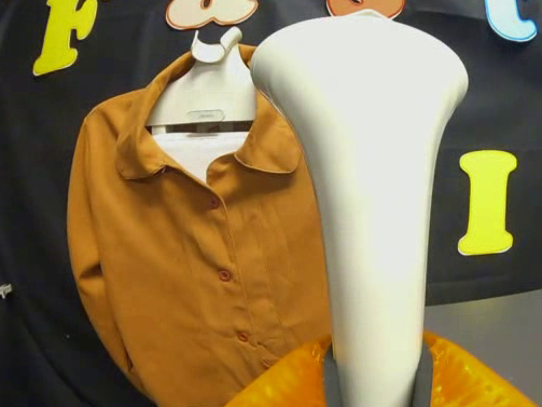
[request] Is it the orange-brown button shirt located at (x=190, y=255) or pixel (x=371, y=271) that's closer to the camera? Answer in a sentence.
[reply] Of the orange-brown button shirt located at (x=190, y=255) and pixel (x=371, y=271), nearest the camera position is pixel (x=371, y=271).
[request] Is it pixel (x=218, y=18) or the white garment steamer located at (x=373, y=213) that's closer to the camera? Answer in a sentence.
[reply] Of pixel (x=218, y=18) and the white garment steamer located at (x=373, y=213), nearest the camera position is the white garment steamer located at (x=373, y=213).
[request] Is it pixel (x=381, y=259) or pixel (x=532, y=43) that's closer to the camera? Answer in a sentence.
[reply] Of pixel (x=381, y=259) and pixel (x=532, y=43), nearest the camera position is pixel (x=381, y=259).
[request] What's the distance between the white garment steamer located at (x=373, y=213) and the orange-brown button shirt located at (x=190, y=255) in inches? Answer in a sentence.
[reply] Taking depth into account, the white garment steamer located at (x=373, y=213) and the orange-brown button shirt located at (x=190, y=255) are 13.4 inches apart.
